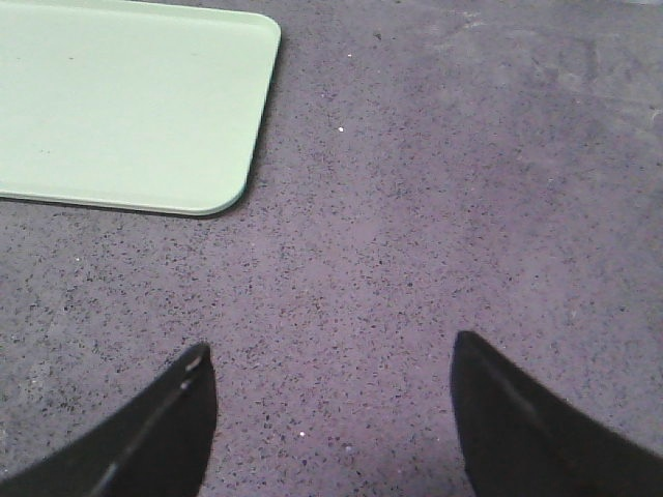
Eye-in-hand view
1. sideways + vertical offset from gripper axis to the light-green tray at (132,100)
left by 18.1 cm; up by 2.4 cm
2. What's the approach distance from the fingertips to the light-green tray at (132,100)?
37.1 cm
